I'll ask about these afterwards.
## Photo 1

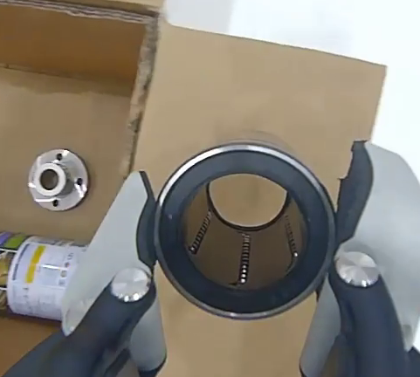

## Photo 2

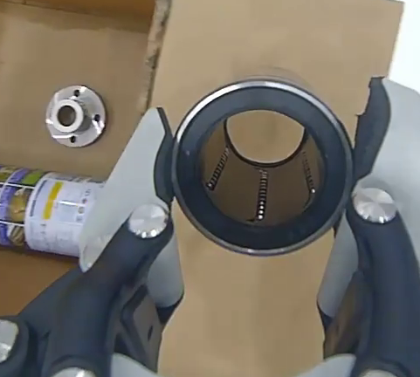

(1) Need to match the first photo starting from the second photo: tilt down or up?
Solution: up
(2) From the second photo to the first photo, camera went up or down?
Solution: up
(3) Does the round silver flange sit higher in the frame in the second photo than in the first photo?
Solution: yes
